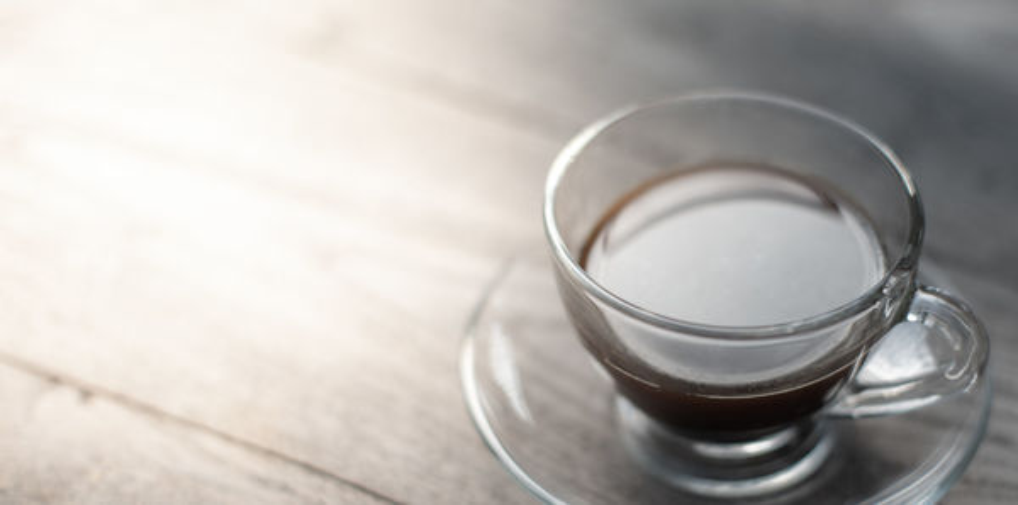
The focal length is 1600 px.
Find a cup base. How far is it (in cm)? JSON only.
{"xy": [723, 458], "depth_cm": 35.3}
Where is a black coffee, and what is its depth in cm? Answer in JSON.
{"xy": [730, 283], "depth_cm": 34.0}
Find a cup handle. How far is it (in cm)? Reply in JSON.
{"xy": [918, 360], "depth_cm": 35.2}
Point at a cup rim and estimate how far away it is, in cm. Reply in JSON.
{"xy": [706, 327], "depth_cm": 31.0}
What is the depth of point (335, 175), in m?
0.443
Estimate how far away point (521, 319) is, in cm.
39.1
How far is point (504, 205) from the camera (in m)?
0.429
